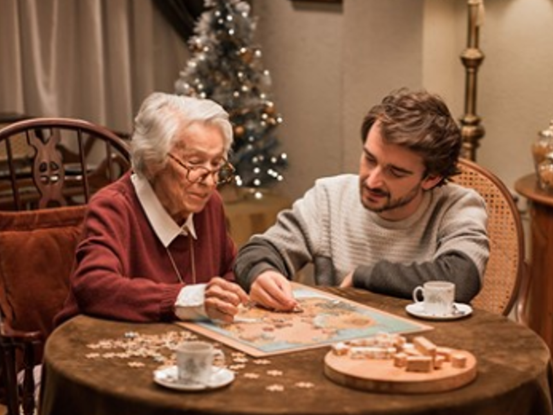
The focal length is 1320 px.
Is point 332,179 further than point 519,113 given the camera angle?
No

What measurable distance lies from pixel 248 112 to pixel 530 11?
1.18m

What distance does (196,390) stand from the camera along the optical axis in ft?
7.37

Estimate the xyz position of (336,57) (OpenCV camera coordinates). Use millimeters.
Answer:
(236, -589, 5190)

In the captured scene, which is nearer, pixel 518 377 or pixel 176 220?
pixel 518 377

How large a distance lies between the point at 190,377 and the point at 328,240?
2.89ft

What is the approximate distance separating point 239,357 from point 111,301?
38cm

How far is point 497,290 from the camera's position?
3.23m

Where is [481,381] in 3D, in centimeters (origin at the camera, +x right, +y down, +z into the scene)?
(36, 31, 233)

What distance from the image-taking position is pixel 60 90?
5.25 m

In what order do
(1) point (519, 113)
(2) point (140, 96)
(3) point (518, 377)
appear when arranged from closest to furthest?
1. (3) point (518, 377)
2. (1) point (519, 113)
3. (2) point (140, 96)

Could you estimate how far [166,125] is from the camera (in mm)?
2845

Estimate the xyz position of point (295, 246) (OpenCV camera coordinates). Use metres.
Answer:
(0.04, 0.09, 3.06)

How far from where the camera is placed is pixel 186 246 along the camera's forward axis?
2957 millimetres

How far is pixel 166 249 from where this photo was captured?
9.55 feet

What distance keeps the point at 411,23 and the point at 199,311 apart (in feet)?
7.54

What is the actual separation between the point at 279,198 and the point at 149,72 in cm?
77

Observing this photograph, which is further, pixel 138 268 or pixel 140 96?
pixel 140 96

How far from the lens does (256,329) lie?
263cm

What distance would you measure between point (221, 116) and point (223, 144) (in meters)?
0.06

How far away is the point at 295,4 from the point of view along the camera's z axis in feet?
17.6

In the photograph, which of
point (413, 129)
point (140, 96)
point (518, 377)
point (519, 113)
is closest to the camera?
point (518, 377)

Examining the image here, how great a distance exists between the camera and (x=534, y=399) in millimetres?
2372
